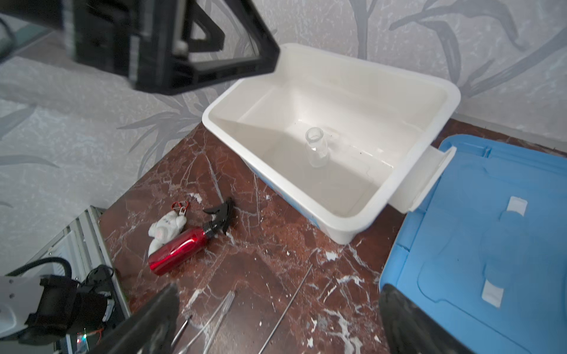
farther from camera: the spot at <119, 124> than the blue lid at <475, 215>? Yes.
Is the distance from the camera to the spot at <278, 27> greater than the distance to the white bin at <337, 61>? Yes.
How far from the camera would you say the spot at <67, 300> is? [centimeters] Close to 33.0cm.
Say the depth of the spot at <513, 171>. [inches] Roughly 13.1in from the viewpoint.
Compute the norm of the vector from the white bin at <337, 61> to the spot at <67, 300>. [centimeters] About 59.1cm, straight-line.
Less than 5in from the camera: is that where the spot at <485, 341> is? No.
